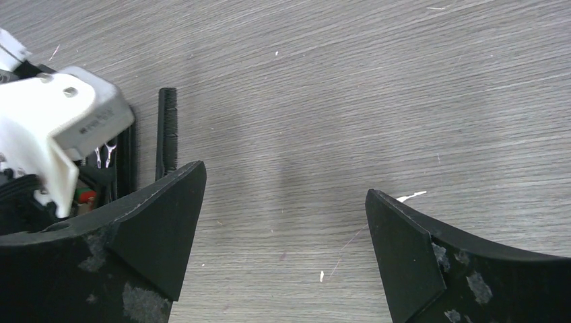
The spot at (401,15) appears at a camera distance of 23 cm.
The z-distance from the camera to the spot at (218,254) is 26 cm.
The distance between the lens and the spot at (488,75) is 20 cm.
